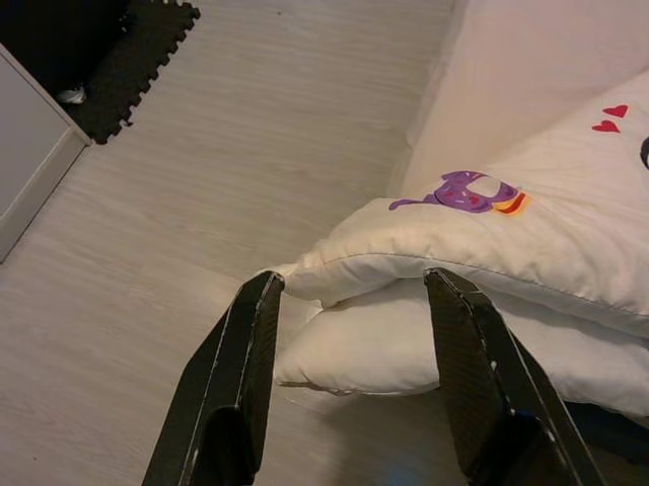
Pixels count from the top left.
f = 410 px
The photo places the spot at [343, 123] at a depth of 107.4 centimetres.
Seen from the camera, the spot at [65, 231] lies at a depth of 102.4 centimetres.
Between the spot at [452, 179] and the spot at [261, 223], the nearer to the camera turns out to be the spot at [452, 179].
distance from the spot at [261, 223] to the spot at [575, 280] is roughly 75.8 centimetres
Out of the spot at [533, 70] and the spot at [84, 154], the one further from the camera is the spot at [84, 154].
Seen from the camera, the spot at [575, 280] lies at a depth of 28.9 centimetres.
